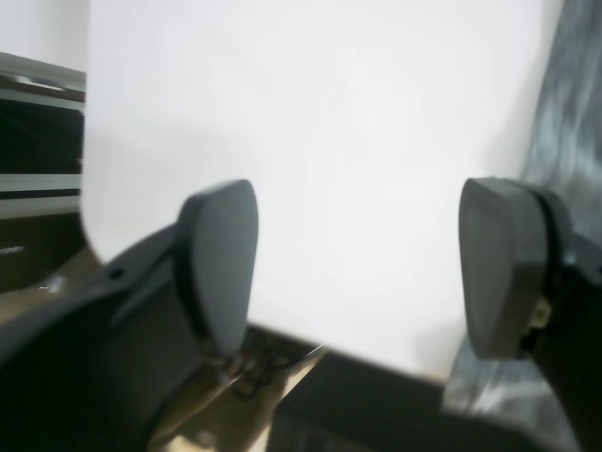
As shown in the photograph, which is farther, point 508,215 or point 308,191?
point 308,191

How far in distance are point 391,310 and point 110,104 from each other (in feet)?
0.801

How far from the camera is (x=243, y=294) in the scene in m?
0.108

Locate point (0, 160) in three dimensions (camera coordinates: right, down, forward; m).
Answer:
(-0.651, -0.144, 1.046)

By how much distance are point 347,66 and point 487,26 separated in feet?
0.249

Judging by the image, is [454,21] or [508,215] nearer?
[508,215]

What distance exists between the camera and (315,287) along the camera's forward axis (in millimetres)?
256

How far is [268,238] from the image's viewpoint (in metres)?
0.271

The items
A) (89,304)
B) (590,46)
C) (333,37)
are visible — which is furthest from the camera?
(333,37)

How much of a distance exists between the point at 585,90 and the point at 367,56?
0.364ft

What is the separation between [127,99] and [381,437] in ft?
1.710

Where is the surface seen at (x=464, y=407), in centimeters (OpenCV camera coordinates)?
(8.7, 9.8, 21.4)

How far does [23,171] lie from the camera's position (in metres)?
1.080

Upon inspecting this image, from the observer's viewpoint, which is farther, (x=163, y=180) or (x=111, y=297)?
(x=163, y=180)

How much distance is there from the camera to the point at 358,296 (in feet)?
0.797

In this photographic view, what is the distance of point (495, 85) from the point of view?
19.7 centimetres

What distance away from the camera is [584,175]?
17.7cm

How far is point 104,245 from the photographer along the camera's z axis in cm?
34.2

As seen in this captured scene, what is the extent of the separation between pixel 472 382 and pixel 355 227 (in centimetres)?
10.4

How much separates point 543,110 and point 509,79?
0.075ft

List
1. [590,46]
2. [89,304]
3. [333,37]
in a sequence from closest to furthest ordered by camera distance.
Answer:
[89,304] < [590,46] < [333,37]

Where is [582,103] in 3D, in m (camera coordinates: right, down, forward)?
(0.129, -0.057, 0.177)

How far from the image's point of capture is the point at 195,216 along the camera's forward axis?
8.9 cm
